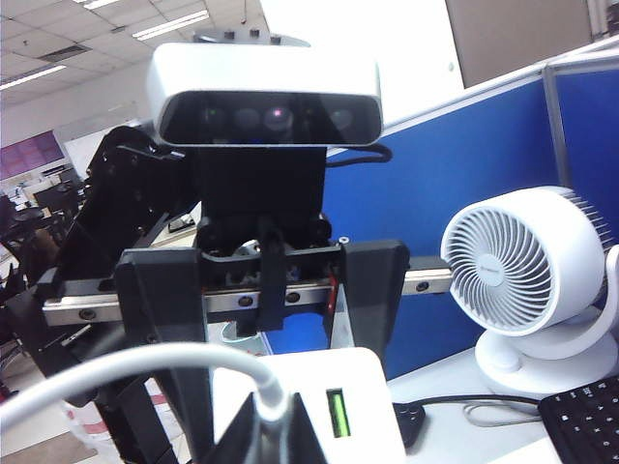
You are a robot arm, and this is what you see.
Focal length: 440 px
Does the gap between the lens and the spot at (394, 216) exceed 20 inches? True or false?
Answer:
true
Guess how far the spot at (273, 191) is from the lens.
Answer:
7.6 inches from the camera.
Tell me the distance from the viewpoint to the spot at (264, 280).
Answer:
I'd say 7.1 inches.
What's the depth to the spot at (353, 107)?
Answer:
Around 5.8 inches.
distance the spot at (264, 280) and the spot at (273, 191)
Answer:
Just about 1.6 inches.
Which is closer to where the photo was taken from, the spot at (14, 97) or the spot at (523, 197)?
Answer:
It's the spot at (523, 197).
Report the depth value at the spot at (97, 64).
Answer:
Roughly 221.8 inches from the viewpoint.
